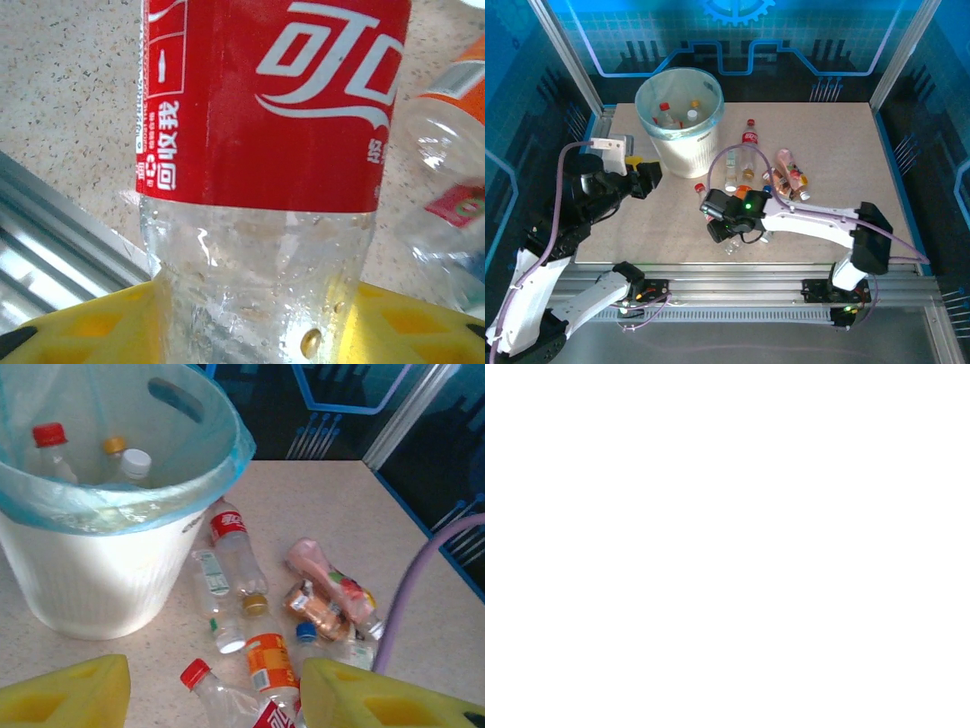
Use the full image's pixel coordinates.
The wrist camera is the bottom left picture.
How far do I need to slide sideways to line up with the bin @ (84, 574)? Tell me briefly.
0.125 metres to the left or so.
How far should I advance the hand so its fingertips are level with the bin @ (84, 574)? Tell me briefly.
Around 0.217 metres forward.
